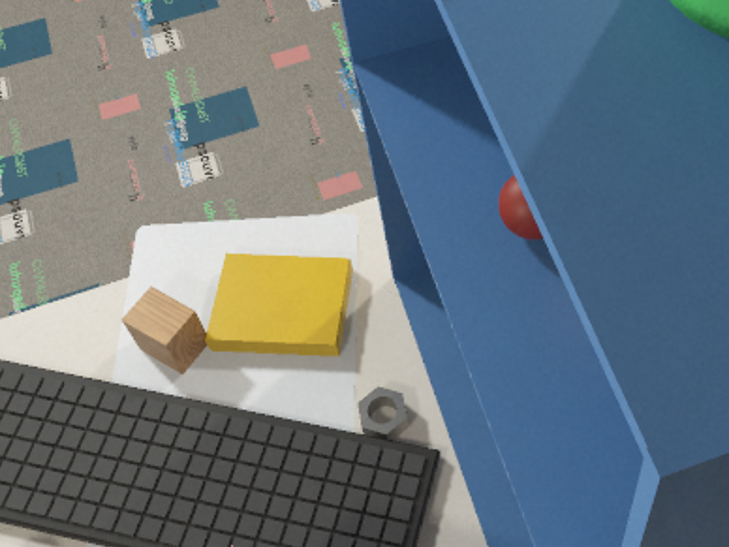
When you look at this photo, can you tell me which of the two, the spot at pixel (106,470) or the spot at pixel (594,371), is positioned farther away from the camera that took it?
spot at pixel (106,470)
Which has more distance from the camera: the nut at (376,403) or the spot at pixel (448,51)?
nut at (376,403)
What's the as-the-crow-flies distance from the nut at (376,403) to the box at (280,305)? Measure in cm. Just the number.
12.7
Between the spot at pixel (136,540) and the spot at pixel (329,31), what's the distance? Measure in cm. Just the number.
165.5
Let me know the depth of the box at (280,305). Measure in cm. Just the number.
97.1
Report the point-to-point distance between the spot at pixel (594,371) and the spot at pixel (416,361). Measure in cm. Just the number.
36.5
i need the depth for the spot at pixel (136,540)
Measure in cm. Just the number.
88.7
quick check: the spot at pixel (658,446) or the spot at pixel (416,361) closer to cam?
spot at pixel (658,446)
